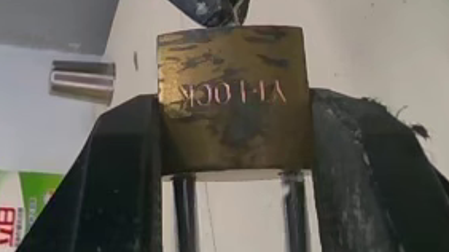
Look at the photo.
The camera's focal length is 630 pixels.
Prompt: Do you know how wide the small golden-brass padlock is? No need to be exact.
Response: 22 millimeters

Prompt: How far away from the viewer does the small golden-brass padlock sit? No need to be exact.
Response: 95 millimeters

